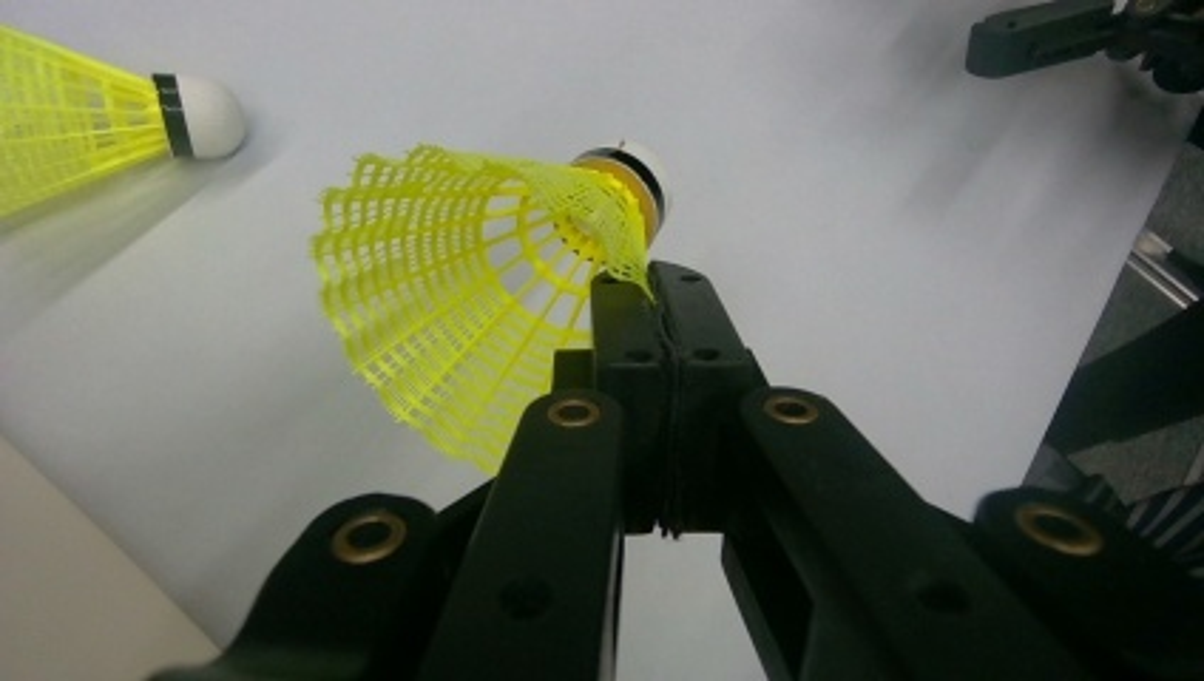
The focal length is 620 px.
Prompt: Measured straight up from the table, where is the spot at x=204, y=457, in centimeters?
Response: 0.0 centimeters

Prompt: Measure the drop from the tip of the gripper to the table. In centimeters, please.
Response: 11.0 centimeters

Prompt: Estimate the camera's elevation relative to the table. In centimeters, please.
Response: 20.9 centimeters

